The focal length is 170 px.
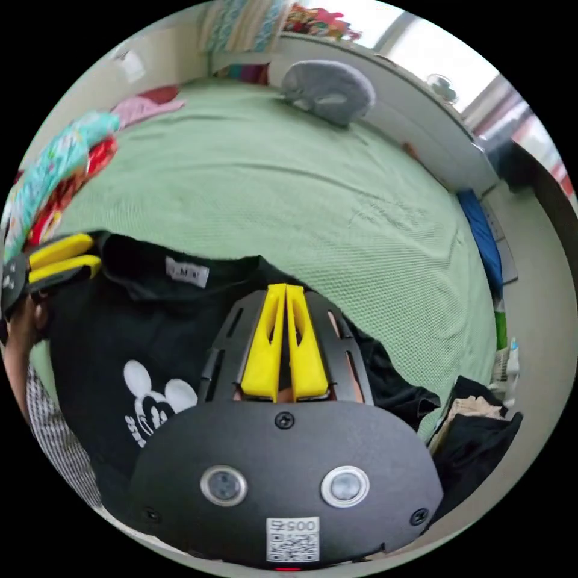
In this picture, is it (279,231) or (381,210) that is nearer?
(279,231)

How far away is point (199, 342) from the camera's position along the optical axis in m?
0.21

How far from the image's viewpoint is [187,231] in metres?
0.24

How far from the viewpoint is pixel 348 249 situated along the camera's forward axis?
0.30m

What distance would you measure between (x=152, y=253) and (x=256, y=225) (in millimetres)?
178

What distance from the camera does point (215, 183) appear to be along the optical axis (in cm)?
27.3

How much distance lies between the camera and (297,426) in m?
0.04

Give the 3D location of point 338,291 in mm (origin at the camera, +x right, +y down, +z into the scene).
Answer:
(80, -1, 271)

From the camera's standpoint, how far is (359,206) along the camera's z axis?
0.35 metres

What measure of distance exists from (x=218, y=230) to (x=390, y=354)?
36.5 cm

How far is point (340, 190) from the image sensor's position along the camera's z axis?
352mm

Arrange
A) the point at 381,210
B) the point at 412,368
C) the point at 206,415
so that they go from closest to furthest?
the point at 206,415
the point at 412,368
the point at 381,210

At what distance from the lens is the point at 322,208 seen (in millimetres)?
317

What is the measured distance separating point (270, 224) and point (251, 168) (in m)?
0.16

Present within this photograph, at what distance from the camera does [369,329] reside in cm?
26.5

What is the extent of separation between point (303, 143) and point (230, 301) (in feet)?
1.65

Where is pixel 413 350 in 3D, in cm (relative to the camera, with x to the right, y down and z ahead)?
(25.1, 11.9, 27.5)

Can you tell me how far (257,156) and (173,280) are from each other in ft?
1.11

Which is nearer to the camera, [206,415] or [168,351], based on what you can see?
[206,415]

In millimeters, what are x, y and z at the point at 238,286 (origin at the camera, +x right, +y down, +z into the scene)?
(-74, -7, 235)

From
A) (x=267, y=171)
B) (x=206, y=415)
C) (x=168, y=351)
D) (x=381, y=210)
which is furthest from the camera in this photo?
(x=381, y=210)

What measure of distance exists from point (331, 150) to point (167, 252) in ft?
1.78

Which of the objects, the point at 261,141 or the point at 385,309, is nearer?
the point at 385,309
